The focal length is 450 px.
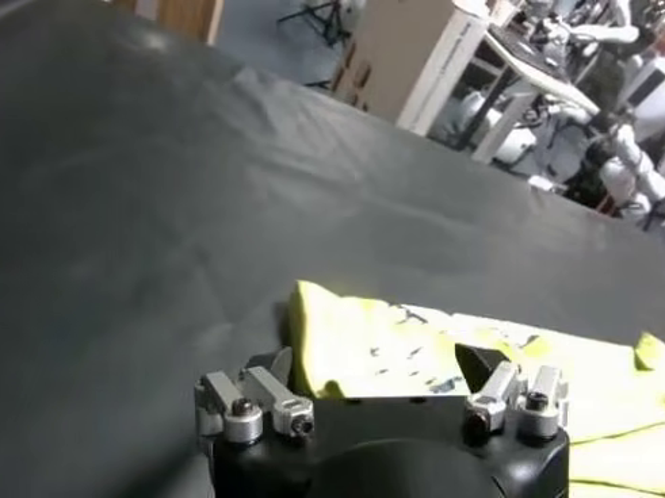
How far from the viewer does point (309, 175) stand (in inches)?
17.47

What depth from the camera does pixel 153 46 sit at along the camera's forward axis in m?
0.488

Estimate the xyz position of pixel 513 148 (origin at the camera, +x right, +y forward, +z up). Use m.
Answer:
(1.226, 2.933, 0.679)

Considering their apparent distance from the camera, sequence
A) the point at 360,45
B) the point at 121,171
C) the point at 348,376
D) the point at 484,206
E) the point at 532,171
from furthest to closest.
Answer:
the point at 532,171 > the point at 360,45 > the point at 484,206 > the point at 121,171 > the point at 348,376

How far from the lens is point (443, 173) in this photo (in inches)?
22.69

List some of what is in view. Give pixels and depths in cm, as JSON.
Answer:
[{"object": "shirt", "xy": [607, 394], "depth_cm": 37.9}]

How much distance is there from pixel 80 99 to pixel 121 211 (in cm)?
13.2

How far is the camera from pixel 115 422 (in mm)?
225

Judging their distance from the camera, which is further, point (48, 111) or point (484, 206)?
point (484, 206)

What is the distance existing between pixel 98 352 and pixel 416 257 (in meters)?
0.276

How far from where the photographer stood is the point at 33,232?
279mm

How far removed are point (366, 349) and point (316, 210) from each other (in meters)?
0.153

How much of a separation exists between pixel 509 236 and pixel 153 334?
1.393 feet

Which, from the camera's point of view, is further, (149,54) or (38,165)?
(149,54)

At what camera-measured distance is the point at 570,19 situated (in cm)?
268.7

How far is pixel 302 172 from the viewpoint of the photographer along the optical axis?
17.37 inches

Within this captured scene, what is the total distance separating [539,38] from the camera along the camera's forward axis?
2.508 m

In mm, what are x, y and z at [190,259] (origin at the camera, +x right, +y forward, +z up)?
(-98, 313, -7)
